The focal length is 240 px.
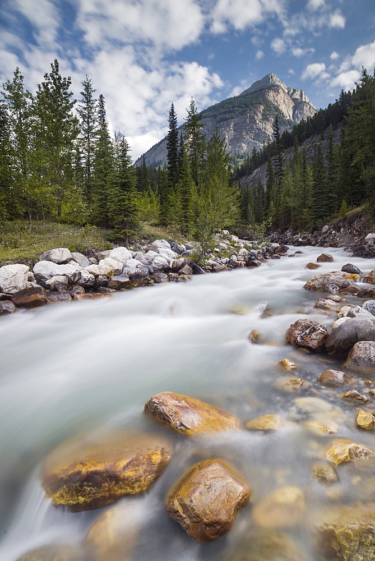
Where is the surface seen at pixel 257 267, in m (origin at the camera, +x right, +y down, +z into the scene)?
(5.03, -0.91, 17.41)

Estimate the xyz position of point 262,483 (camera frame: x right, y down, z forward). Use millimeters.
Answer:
(874, 2363, 2797)

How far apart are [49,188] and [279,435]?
17.6m

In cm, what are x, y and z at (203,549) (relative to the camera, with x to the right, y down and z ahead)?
(15, 250, 223)

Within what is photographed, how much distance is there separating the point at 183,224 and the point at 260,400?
69.5 ft

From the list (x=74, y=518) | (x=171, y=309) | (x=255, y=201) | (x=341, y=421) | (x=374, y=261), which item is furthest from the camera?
(x=255, y=201)

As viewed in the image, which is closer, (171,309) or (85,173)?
(171,309)

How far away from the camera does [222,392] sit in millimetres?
4480

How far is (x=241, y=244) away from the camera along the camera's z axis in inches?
1029

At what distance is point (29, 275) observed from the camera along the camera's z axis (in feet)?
32.0

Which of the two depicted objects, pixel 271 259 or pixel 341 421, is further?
pixel 271 259

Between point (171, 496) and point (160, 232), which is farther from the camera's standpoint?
point (160, 232)

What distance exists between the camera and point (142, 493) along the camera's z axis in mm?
2666

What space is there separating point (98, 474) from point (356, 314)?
6.04 meters

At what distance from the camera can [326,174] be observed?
3234 centimetres

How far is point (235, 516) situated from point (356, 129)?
34.4 m

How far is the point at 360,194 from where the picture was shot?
27.5 metres

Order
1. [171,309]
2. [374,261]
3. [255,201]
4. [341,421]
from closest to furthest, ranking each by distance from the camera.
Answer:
[341,421]
[171,309]
[374,261]
[255,201]

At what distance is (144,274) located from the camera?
499 inches

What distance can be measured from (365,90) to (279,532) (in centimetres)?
3515

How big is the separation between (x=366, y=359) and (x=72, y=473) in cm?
502

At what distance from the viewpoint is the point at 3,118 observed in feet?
68.8

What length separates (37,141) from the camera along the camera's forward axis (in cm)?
1789
